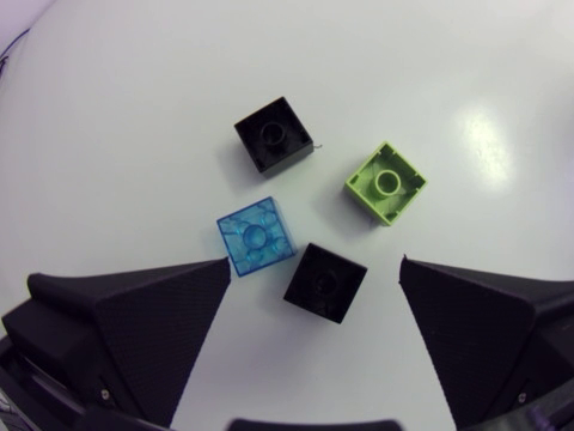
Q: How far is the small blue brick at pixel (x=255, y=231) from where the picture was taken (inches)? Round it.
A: 5 inches.
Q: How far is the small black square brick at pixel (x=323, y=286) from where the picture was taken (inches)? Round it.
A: 5 inches.
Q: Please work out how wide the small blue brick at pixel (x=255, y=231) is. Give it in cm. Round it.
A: 3 centimeters.
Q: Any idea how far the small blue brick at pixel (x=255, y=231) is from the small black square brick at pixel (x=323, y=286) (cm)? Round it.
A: 4 centimeters.
